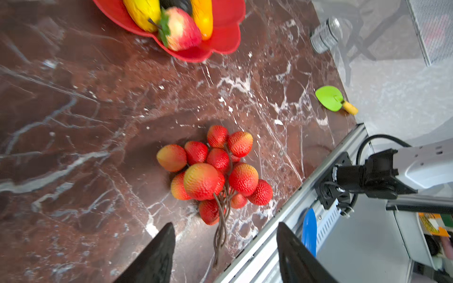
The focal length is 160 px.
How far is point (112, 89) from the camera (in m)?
0.217
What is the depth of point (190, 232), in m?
0.240
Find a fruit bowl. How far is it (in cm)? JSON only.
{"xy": [228, 10], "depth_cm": 30.6}
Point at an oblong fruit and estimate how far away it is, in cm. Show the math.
Pixel: (202, 175)
Opposite edges: (184, 175), (216, 186)
Size in the image = sqrt((216 - 184)**2 + (186 - 175)**2) = 34 px
Actual size ~ 3.6 cm
Distance from the camera = focal length * actual size / size in the image = 160 * 3.6 / 34 = 16.9 cm
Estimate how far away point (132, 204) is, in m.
0.209
